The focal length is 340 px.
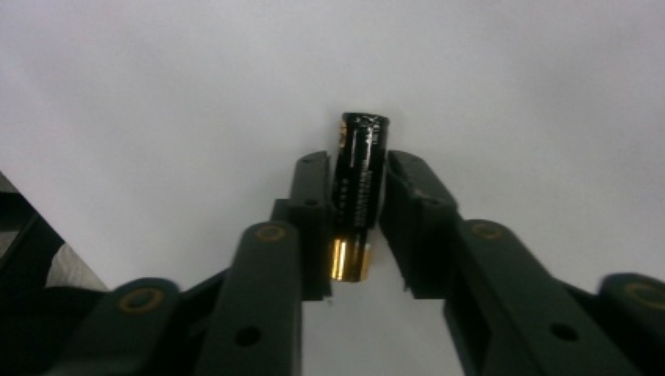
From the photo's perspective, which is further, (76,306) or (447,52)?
(76,306)

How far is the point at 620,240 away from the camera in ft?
0.348

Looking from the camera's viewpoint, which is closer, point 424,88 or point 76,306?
point 424,88

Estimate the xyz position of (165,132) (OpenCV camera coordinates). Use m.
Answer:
(-0.054, -0.018, 0.111)

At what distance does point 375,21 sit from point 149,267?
11.0 centimetres

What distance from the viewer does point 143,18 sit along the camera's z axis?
106 millimetres

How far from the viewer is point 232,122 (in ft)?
0.357

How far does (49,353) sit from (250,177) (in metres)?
0.244

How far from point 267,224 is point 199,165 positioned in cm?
4.9

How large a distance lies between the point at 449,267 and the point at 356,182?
30mm

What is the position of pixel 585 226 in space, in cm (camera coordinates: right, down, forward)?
(8.0, 1.2, 10.6)

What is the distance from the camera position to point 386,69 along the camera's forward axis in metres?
0.103

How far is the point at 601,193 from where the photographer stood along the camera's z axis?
0.104 meters

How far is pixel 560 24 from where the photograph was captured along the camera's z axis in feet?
0.323

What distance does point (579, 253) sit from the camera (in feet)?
0.353

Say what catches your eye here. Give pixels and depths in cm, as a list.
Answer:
- white table (508, 94): 10.2 cm

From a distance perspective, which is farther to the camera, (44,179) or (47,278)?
(47,278)

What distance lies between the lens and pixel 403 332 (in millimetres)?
115
